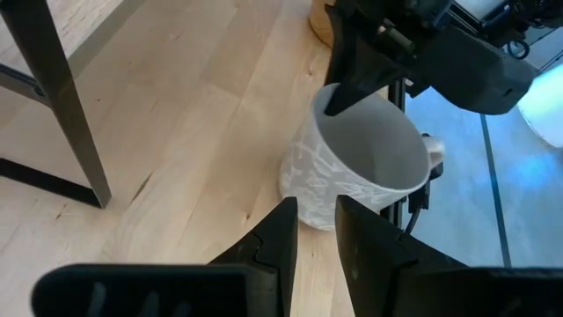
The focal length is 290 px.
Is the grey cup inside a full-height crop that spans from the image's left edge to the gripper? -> No.
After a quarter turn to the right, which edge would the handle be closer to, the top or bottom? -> Bottom.
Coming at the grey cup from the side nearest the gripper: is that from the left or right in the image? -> Left.
